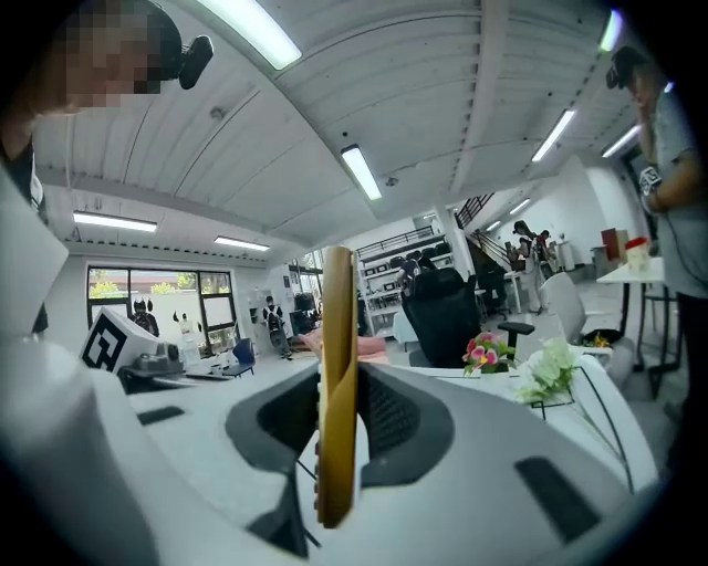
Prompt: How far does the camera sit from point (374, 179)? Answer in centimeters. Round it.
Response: Looks like 200 cm.

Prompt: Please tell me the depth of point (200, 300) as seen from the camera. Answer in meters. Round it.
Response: 3.22 m.

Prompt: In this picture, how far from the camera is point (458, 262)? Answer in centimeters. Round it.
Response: 296 cm or so.

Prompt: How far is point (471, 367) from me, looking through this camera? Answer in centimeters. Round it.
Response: 30 cm or so.

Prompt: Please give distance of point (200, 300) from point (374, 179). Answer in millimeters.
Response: Roughly 4396 mm.

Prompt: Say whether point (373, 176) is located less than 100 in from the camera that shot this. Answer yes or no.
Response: Yes.

